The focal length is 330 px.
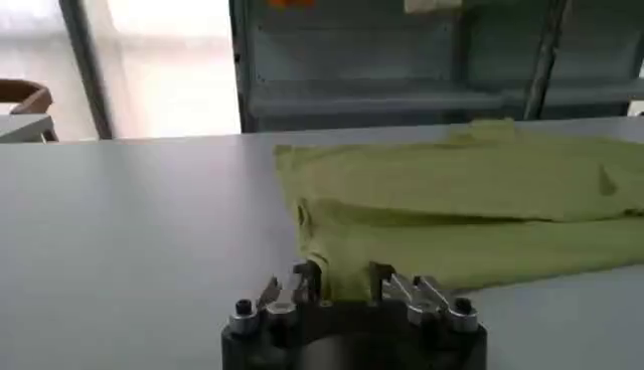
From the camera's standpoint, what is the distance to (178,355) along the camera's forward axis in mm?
175

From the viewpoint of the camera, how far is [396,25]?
1371mm

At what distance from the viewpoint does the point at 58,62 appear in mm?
1449

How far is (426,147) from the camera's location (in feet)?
1.517

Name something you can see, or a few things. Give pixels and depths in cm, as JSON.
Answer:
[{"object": "T-shirt", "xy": [463, 202], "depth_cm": 32.1}]

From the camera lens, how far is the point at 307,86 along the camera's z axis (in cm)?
129.1

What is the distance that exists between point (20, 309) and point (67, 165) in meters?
0.273

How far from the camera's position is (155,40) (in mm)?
1451

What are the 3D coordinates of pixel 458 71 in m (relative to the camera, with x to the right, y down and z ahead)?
(0.601, -0.521, 1.468)

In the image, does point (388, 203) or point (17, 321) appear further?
point (388, 203)

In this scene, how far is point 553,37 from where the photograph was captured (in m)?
1.021

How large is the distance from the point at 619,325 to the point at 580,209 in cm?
14.3

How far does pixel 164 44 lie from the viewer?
146.1 centimetres

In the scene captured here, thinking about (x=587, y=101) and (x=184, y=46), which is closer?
(x=587, y=101)

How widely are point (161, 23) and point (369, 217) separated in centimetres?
154.4

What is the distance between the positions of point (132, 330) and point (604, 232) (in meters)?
0.358

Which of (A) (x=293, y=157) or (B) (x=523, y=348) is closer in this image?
(B) (x=523, y=348)

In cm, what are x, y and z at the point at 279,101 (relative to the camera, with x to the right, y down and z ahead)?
(-14.6, -29.2, 110.1)
